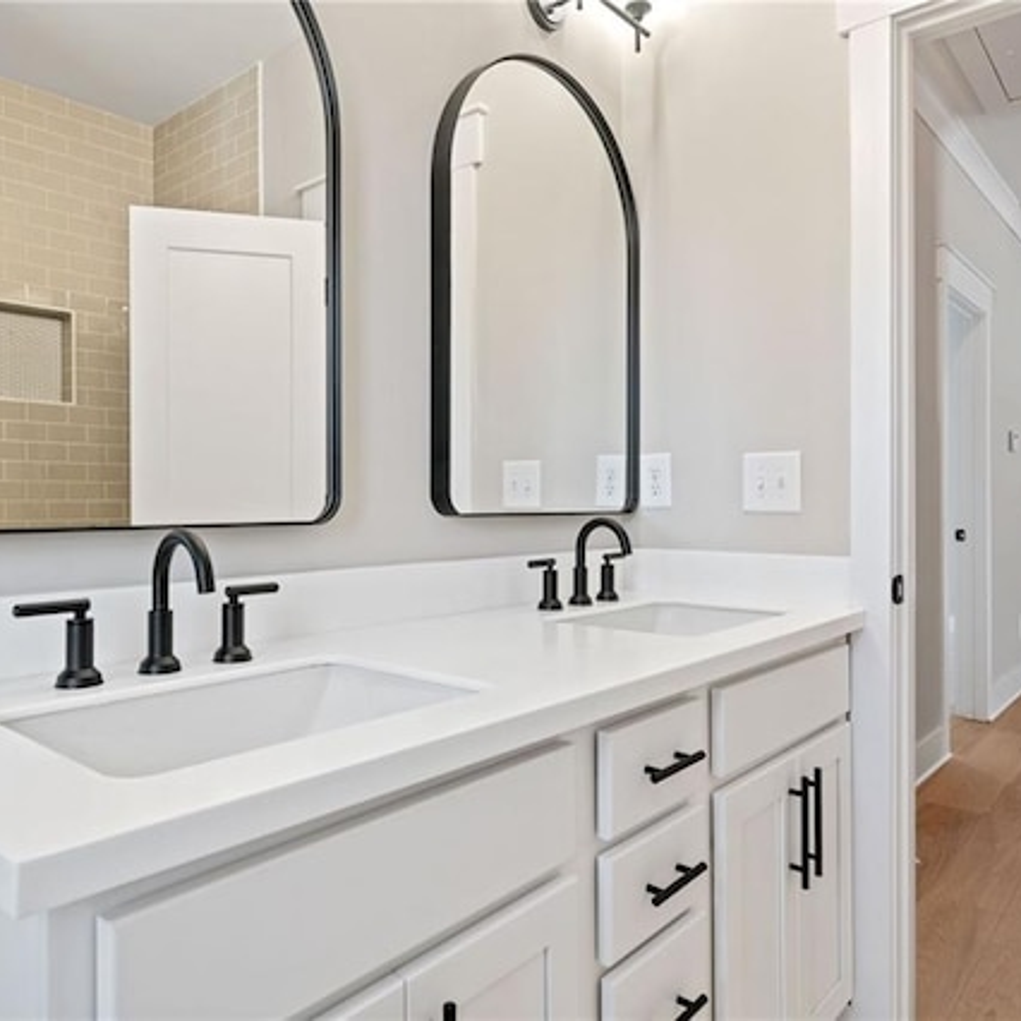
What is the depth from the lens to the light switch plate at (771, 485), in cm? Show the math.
Edge pixels: (771, 451), (771, 512)
Actual size across the line of sight: about 12.6 cm
Apparent size = 512 - 451 = 61 px
Focal length: about 850 px
Distance from the camera = focal length * actual size / apparent size = 850 * 12.6 / 61 = 175.6 cm
